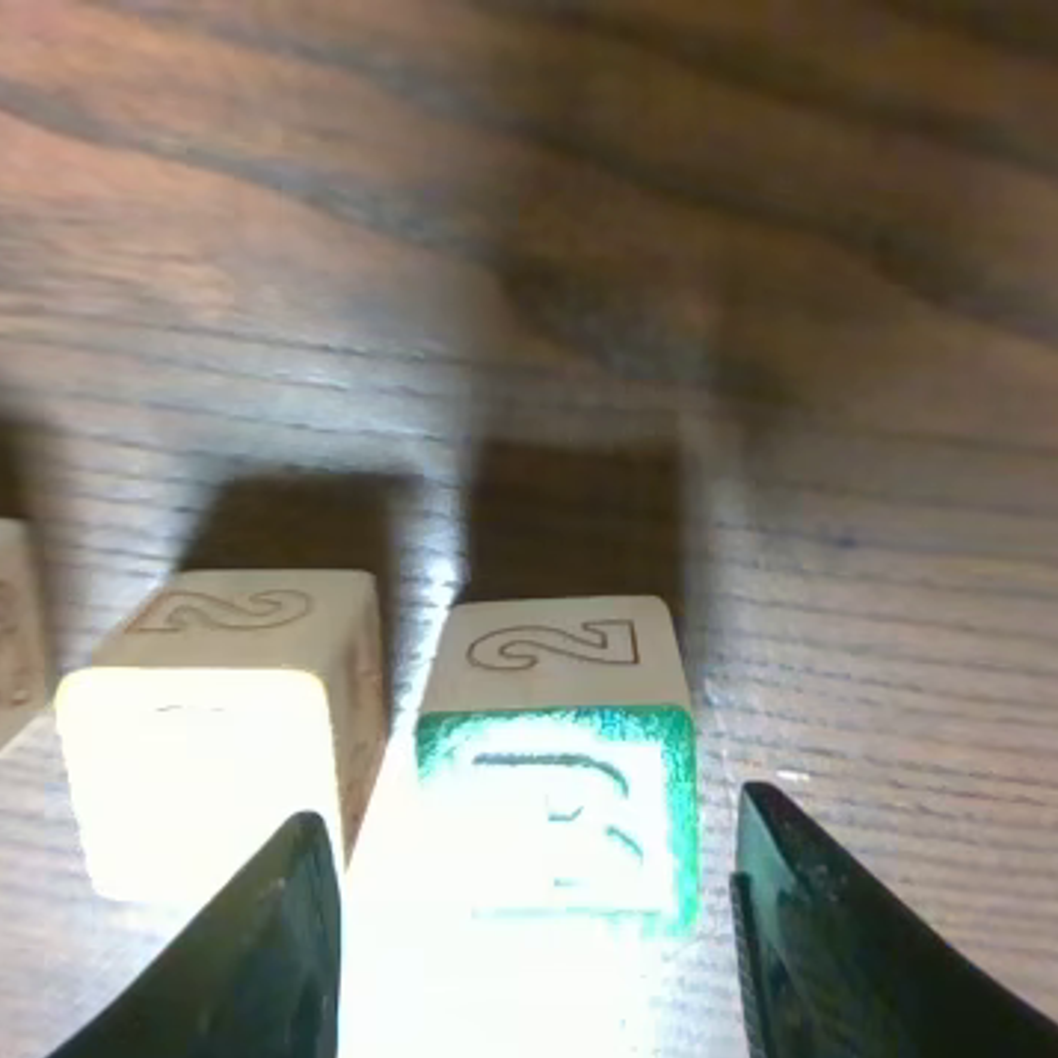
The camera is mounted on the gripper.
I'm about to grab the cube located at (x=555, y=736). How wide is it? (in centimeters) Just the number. 2.9
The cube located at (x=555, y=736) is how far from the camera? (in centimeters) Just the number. 9.9
